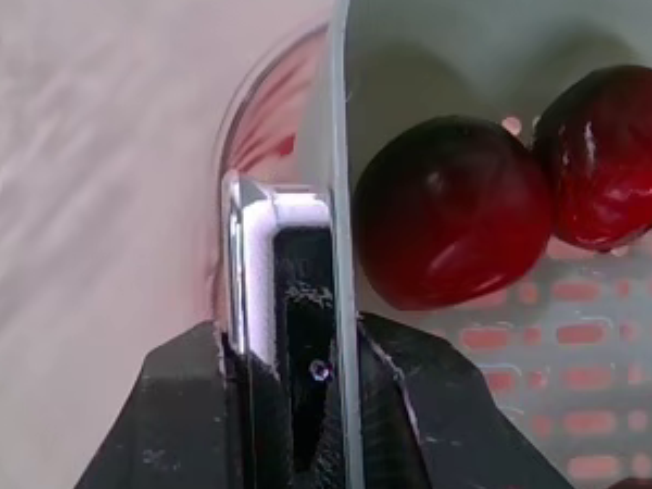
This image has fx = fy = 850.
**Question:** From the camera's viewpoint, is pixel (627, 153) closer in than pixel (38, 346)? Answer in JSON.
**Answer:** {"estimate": true}

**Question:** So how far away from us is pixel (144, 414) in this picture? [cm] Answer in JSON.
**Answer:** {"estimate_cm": 7.1}

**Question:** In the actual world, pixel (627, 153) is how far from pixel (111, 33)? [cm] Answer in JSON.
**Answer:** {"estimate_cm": 14.3}

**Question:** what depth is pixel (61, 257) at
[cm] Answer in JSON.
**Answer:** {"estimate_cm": 21.1}

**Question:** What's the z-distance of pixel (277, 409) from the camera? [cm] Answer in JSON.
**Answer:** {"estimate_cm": 8.1}

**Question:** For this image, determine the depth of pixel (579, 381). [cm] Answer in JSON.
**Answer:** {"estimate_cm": 14.4}

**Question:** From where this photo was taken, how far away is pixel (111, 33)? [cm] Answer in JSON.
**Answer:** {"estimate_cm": 22.4}

